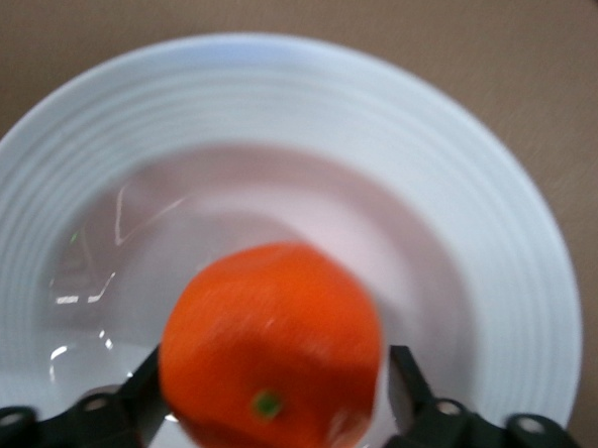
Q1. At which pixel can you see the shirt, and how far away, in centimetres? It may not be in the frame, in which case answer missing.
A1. missing

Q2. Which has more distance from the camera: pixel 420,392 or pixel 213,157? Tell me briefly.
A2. I'd go with pixel 213,157.

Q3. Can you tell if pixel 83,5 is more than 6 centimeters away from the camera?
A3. yes

